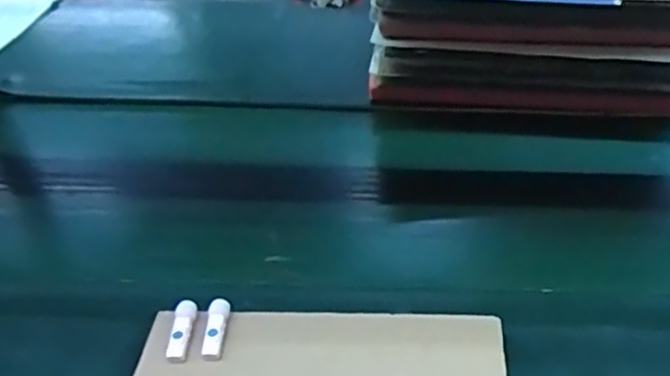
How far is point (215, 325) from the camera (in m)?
0.591
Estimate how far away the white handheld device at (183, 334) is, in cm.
59.6
